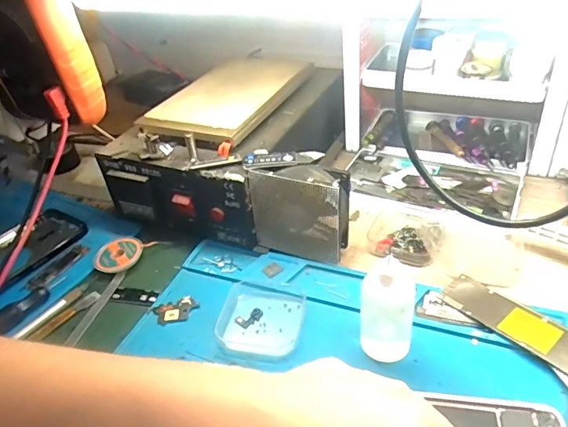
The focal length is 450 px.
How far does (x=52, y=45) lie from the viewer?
318mm

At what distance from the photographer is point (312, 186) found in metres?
0.35

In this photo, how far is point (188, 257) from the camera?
0.42 meters

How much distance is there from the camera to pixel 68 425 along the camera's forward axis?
13.7 centimetres

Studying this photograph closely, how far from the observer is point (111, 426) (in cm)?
13.6

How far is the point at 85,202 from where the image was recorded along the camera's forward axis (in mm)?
523

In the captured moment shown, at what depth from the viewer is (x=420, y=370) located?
1.008 ft

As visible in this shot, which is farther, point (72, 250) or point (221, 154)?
point (72, 250)

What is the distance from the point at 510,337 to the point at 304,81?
1.059ft

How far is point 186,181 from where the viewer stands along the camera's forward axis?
39.2cm

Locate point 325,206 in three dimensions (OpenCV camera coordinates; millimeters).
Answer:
(34, -6, 362)

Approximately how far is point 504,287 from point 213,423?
0.954ft

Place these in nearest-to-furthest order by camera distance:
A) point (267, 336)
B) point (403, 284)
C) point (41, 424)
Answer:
point (41, 424)
point (403, 284)
point (267, 336)

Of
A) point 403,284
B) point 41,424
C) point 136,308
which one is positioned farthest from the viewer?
point 136,308

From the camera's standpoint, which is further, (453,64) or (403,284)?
(453,64)

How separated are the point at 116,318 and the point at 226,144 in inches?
6.83

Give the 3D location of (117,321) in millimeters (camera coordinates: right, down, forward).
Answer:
(-137, 88, 367)

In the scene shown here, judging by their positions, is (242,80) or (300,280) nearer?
(300,280)

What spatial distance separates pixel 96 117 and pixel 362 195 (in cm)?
26.9

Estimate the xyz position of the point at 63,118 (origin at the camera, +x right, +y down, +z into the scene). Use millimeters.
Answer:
(-170, -73, 345)

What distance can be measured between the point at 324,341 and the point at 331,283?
0.196ft

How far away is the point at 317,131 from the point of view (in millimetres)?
494

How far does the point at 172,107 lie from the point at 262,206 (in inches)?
5.88
